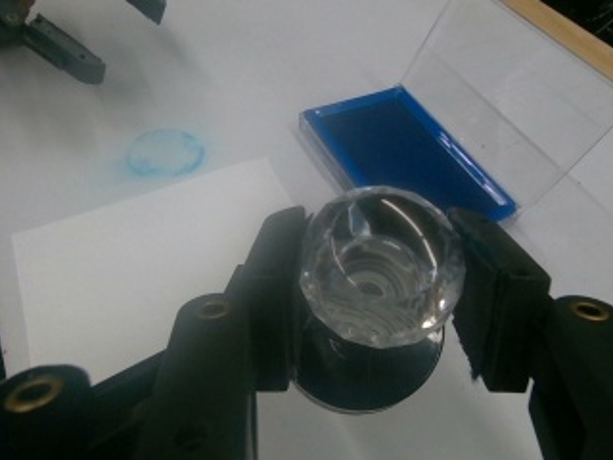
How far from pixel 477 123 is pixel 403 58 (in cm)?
9.9

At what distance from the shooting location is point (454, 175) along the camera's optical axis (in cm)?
26.3

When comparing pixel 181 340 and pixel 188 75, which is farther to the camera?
pixel 188 75

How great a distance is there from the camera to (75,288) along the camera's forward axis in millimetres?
223

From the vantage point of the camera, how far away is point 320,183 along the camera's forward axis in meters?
0.273

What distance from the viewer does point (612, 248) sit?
0.826ft

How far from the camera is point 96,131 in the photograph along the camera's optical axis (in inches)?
11.45

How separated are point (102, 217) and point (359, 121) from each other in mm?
173

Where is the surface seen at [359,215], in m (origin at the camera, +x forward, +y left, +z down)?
(0.090, -0.012, -0.003)

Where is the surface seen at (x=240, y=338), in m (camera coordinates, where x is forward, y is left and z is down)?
(0.066, 0.010, 0.017)

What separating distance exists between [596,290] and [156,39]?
14.85 inches

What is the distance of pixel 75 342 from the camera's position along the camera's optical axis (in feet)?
0.677

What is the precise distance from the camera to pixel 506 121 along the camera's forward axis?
26.5 cm

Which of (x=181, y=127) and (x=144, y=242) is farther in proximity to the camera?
(x=181, y=127)

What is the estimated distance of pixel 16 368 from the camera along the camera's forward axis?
0.649ft

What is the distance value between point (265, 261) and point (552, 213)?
25.5 centimetres

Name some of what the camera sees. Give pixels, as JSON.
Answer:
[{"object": "clear faceted stamp", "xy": [380, 263]}]

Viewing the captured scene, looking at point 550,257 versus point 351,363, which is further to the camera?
point 550,257
